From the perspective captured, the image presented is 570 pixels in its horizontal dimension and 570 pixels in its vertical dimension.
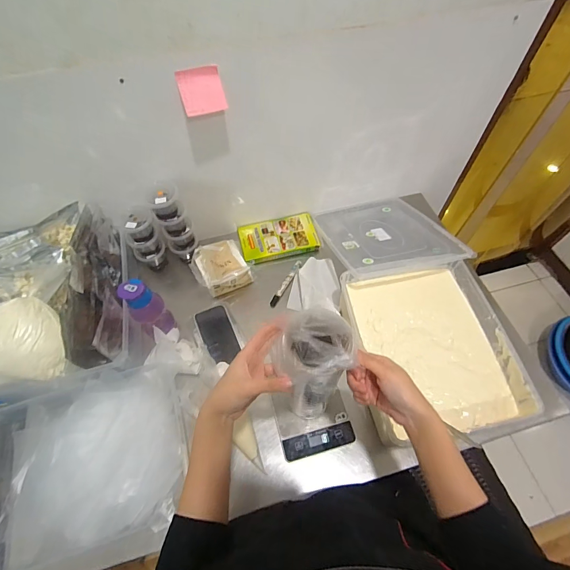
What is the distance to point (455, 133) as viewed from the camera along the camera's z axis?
861 mm

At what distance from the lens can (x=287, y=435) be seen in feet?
2.19

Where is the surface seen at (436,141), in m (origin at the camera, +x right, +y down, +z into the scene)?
(0.391, -0.369, 0.866)

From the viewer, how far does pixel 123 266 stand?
0.75 metres

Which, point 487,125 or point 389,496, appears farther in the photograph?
point 487,125

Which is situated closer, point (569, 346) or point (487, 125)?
point (487, 125)

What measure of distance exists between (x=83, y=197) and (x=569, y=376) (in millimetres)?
1831

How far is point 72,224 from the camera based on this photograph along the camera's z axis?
73.4 cm

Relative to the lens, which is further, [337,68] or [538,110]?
[538,110]

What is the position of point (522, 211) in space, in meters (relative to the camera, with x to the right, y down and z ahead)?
(1.082, -0.337, 1.535)

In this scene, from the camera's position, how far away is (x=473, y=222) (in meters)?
1.25

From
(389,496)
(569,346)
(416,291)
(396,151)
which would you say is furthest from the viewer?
(569,346)

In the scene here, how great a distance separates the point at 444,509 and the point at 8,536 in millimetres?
711

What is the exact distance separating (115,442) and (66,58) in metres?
0.67

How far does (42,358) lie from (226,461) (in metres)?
0.38

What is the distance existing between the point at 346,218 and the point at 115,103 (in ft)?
2.00

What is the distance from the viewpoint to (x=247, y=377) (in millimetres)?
428

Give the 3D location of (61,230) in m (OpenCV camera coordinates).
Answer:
(-0.477, -0.117, 0.716)

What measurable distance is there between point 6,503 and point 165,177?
2.235 ft

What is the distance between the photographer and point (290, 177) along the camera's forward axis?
869mm

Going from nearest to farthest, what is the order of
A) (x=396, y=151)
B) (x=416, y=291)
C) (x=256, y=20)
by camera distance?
(x=256, y=20) → (x=416, y=291) → (x=396, y=151)

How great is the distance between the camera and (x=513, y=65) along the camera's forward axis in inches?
28.88

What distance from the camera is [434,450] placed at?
0.39 m
